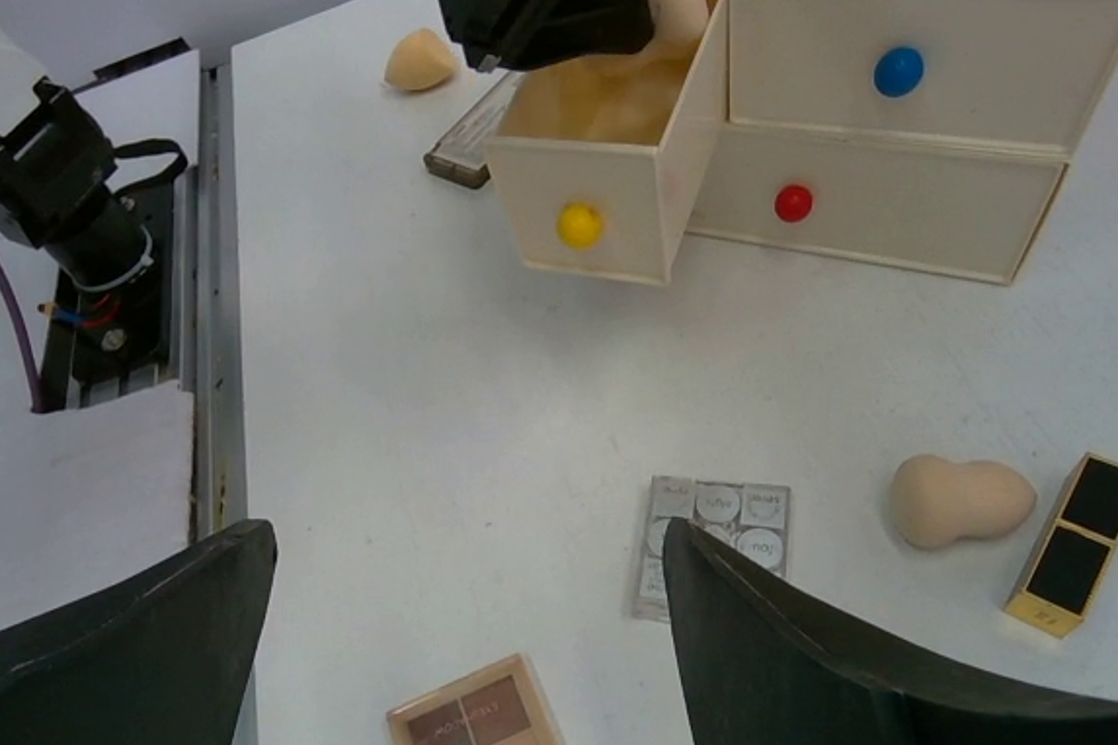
If you walked around to the far side and faced the camera, would the red knob at x=793, y=205 be on your left or right relative to the yellow knob at x=580, y=229?
A: right B: left
Answer:
B
If the arm must grab whichever item is horizontally nearer the left edge of the image, which does it take, the red knob at x=793, y=205 or the yellow knob at x=580, y=229?
A: the red knob B: the yellow knob
Answer:
B
Scanning the photo bottom row first and moving up, which gets encountered later, the red knob at x=793, y=205 or the blue knob at x=900, y=69?
A: the blue knob B: the red knob
Answer:
A
